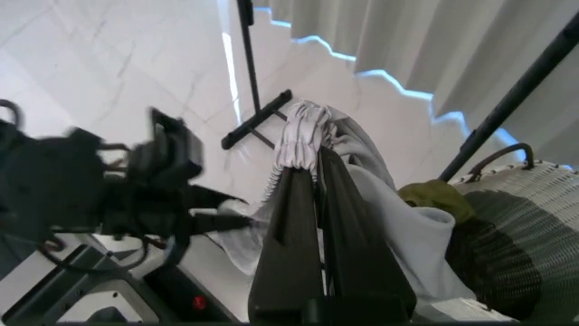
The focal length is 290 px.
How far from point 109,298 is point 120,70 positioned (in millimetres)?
1377

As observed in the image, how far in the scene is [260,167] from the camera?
116.3 centimetres

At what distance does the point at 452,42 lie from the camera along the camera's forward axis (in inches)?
42.70

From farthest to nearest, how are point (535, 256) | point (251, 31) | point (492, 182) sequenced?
point (251, 31) > point (535, 256) > point (492, 182)

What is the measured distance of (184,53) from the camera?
1.532 meters

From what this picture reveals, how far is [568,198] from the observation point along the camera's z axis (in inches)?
26.21

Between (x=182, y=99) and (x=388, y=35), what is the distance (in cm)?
96.4

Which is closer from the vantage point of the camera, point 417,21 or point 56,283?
point 56,283

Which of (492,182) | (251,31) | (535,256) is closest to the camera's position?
(492,182)

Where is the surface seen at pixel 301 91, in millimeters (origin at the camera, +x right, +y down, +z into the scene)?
(72, -346, 1384)

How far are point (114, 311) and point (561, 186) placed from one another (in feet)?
3.012

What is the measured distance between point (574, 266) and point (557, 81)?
58.8 centimetres

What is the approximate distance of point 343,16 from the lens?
4.367 feet

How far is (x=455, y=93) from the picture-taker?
1.156 m

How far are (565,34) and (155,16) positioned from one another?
1869 millimetres

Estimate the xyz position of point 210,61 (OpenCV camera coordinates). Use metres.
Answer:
(-0.391, -0.529, 1.499)

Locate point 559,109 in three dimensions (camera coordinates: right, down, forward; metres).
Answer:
(0.925, -0.187, 0.976)

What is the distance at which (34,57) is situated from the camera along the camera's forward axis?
5.062ft

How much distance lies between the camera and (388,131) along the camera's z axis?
49.04 inches

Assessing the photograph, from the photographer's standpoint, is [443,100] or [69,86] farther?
[69,86]

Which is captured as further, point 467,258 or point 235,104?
point 235,104

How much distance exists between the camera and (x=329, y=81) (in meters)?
1.413

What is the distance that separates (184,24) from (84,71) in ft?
1.896
